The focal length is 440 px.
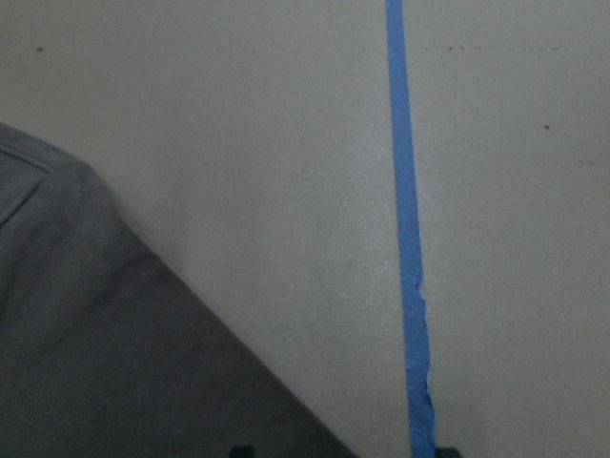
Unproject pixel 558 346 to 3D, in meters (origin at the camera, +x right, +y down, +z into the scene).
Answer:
(0.103, 0.049, 0.180)

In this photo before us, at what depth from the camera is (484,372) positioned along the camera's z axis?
0.578 ft

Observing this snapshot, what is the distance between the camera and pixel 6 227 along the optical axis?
21.0 centimetres

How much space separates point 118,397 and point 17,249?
8.8 cm

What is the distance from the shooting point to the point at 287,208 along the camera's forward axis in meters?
0.213

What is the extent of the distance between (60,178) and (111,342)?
0.298 ft

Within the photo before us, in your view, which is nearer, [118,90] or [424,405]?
[424,405]

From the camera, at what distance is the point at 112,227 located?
0.690 ft

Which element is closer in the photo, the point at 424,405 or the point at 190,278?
the point at 424,405

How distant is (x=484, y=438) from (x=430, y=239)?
0.275 feet

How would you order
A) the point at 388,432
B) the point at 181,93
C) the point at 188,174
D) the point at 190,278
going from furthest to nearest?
1. the point at 181,93
2. the point at 188,174
3. the point at 190,278
4. the point at 388,432

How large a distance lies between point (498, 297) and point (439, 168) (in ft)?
0.227

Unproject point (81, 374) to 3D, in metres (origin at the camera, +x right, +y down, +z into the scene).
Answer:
(-0.092, 0.060, 0.180)

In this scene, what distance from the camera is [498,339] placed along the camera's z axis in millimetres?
182

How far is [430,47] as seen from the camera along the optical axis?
0.857 feet

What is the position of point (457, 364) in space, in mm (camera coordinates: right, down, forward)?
(61, 55, 178)

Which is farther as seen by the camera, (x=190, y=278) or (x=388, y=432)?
(x=190, y=278)

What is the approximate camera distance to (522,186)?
0.216 metres

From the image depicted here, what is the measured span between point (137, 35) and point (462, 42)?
0.649 feet

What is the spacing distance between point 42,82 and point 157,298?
0.520ft

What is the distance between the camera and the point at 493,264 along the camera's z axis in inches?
7.77

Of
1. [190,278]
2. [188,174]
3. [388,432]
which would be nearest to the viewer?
[388,432]

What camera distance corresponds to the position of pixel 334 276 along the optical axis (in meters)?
0.197
